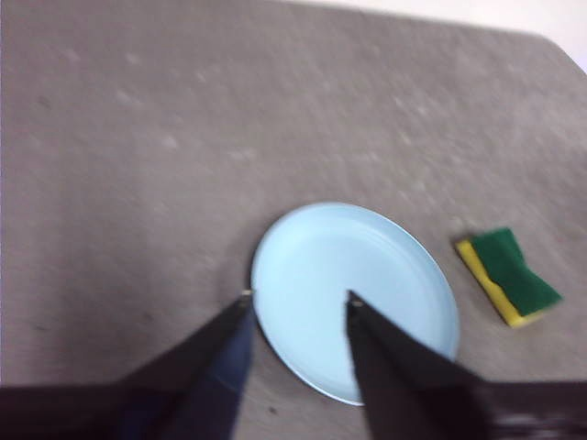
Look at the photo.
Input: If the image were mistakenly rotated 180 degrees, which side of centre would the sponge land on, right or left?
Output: left
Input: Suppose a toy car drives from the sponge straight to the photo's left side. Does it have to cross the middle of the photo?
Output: yes
